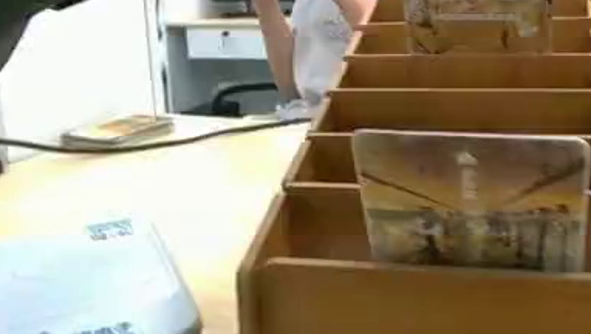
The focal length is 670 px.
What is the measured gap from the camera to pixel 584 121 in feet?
0.732

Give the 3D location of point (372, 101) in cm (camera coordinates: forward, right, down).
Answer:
(24.6, 2.9, -2.4)

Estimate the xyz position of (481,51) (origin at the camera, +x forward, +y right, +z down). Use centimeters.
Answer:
(25.2, 7.2, -4.5)

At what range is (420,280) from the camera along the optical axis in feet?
0.570

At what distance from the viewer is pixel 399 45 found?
27.7 centimetres

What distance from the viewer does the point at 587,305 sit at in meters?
0.161

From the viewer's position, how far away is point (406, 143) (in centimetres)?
15.9

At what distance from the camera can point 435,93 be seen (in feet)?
0.783

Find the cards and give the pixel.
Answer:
(474, 200)

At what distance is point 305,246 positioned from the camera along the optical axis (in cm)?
21.5

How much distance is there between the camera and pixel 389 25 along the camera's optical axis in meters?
0.280
